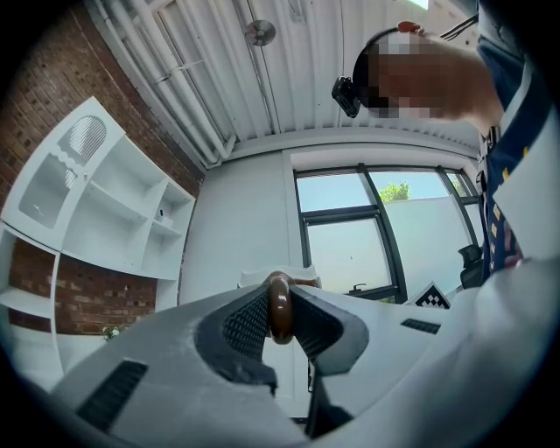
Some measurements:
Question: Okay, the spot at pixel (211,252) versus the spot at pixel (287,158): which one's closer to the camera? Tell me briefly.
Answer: the spot at pixel (211,252)

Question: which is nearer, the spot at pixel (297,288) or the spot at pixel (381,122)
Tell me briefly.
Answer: The spot at pixel (297,288) is nearer.

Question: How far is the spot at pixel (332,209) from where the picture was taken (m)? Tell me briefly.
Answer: About 1.4 m from the camera.

